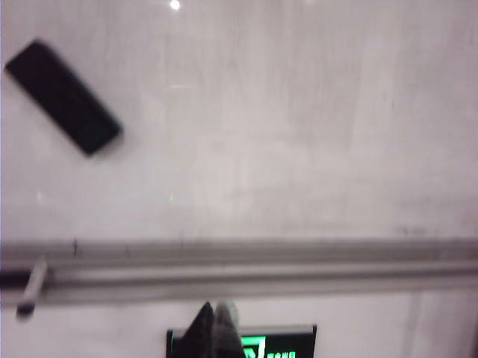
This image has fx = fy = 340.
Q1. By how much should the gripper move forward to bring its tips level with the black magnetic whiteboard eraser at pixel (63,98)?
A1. 29.8 cm

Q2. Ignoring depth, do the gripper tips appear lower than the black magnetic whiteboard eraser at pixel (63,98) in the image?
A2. yes

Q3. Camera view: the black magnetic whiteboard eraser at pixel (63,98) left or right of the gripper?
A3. left

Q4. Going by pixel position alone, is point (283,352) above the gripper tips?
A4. no

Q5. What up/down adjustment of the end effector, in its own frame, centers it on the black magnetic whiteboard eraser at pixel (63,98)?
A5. 3.9 cm down

